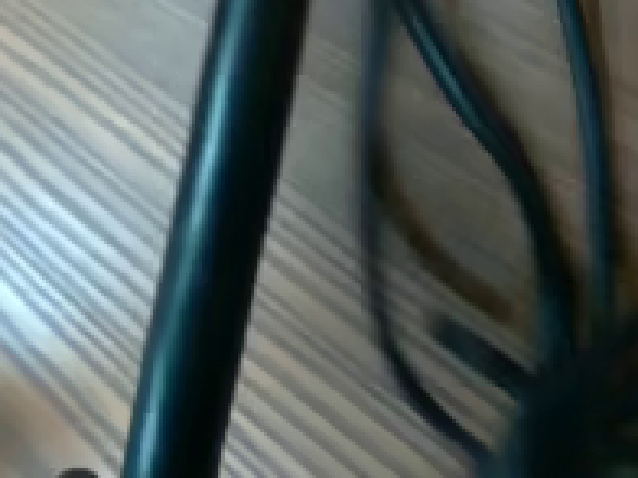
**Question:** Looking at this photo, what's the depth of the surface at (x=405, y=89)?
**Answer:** approx. 29.8 cm

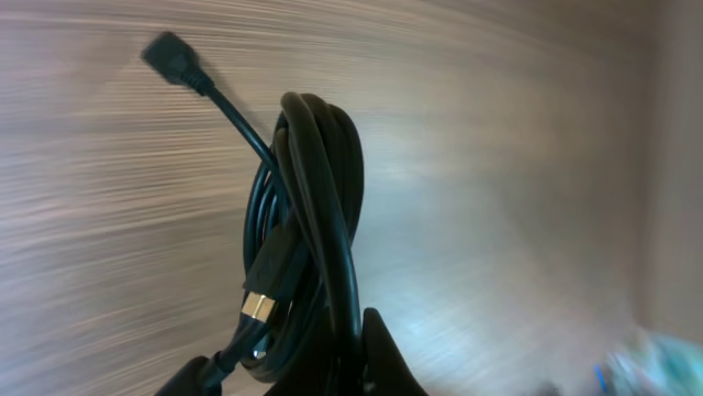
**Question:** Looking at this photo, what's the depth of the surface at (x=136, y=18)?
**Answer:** approx. 18.6 cm

